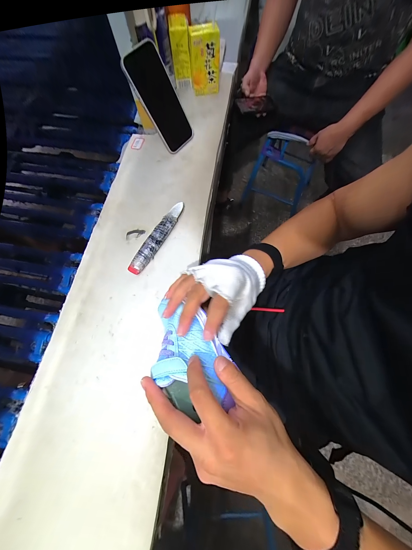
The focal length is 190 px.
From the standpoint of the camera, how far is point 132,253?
373 mm

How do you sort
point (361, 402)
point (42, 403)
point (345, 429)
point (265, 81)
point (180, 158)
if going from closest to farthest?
point (361, 402), point (345, 429), point (42, 403), point (180, 158), point (265, 81)

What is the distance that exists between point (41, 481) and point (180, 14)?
0.908 meters

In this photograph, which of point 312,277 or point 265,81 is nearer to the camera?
point 312,277

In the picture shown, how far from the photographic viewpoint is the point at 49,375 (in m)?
0.305

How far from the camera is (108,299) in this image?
13.54 inches

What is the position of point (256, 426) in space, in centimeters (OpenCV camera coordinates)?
(4.7, 14.2, 17.9)

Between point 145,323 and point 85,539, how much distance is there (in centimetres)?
27.3

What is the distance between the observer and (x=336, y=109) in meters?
0.717

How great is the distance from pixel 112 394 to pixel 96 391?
0.025m

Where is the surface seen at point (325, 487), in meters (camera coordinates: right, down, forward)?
(0.115, 0.203, 0.183)

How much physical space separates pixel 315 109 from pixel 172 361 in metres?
0.968

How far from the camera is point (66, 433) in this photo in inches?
11.02

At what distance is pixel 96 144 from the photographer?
2.027 ft

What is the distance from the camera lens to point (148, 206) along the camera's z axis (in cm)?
40.6

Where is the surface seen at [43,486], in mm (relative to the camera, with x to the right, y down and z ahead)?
(-221, 288, 261)

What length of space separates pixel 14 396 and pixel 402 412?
0.585m

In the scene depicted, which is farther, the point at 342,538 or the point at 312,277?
the point at 312,277

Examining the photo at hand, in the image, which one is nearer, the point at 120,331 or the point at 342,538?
the point at 342,538

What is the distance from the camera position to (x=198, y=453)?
178 mm

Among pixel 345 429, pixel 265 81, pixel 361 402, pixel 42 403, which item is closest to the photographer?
pixel 361 402

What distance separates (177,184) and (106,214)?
161mm

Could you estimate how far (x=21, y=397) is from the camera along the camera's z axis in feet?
1.170
